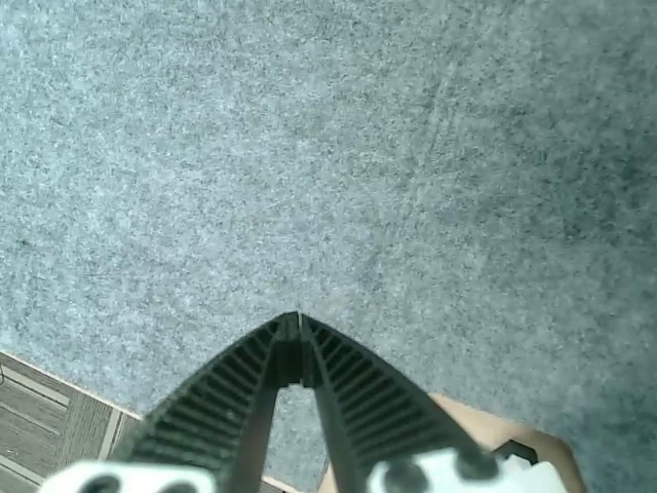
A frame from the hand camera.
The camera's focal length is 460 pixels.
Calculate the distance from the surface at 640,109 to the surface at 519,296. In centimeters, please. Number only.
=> 10.4
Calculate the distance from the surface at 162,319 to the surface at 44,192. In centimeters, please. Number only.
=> 11.0
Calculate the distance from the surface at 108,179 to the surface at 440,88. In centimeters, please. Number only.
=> 20.0
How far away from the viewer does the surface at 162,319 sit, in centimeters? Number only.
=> 28.4
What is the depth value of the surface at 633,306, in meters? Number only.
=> 0.228
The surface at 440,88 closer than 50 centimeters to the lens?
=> yes
